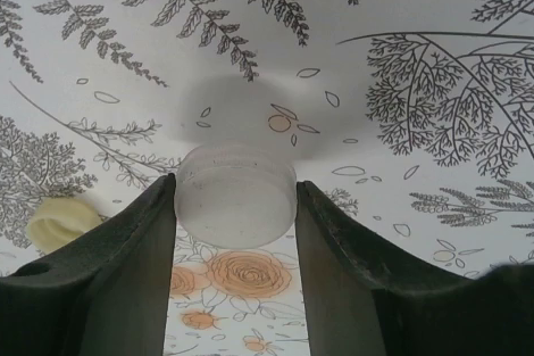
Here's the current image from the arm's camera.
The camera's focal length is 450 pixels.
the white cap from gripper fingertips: 16mm
